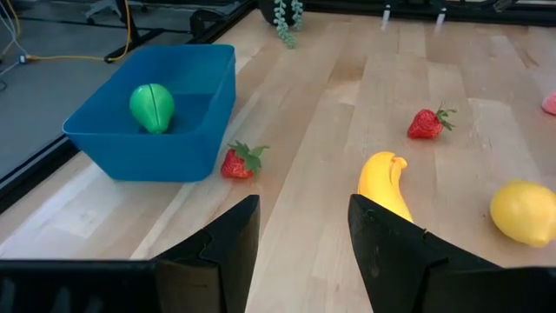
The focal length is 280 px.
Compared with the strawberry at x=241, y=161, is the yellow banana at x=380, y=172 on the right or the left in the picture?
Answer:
Right.
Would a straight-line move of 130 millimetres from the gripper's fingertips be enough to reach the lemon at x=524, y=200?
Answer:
No.
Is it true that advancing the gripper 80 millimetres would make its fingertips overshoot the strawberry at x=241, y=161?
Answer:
No.
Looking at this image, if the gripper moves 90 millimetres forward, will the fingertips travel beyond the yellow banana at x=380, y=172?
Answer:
No.
